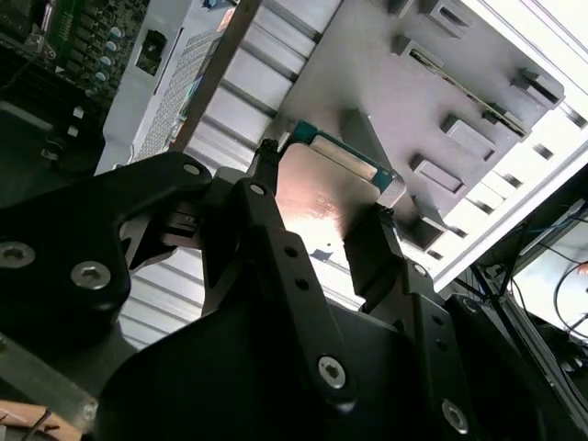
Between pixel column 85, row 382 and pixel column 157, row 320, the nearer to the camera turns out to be pixel column 85, row 382.
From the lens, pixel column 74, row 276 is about 62 millimetres away.
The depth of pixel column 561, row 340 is 1640 millimetres.
